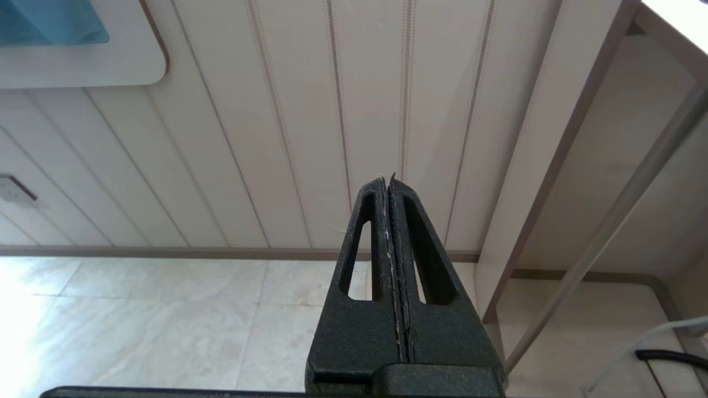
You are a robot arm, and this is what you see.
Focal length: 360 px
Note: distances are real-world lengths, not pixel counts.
Q: distance between the point at 42,310 and the point at 370,135? A rough figure will do. about 102 centimetres
What's nearer the camera in this picture, the point at 165,220 or the point at 370,135? the point at 370,135
Find the depth of the point at 579,241. A rough figure will do. about 86 centimetres
Would the point at 663,154 be farther from the viewpoint than the point at 42,310? Write 1 for yes and 0 for no. 0
